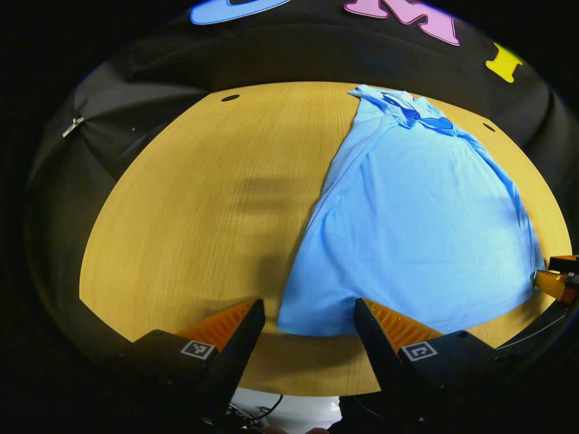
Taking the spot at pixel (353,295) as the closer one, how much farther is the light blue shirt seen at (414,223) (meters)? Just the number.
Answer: 0.024
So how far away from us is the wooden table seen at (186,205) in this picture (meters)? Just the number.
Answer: 0.219
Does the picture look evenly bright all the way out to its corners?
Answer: No, the middle is brightly lit, but the corners fade to black around the curved wide-angle view.
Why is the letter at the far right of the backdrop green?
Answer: It isn't green; the letter at the far right of the backdrop is yellow.
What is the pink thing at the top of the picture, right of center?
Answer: It's a pink cutout letter that looks like an M, fixed to the dark backdrop.
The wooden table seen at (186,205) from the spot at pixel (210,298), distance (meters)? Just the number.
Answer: 0.133
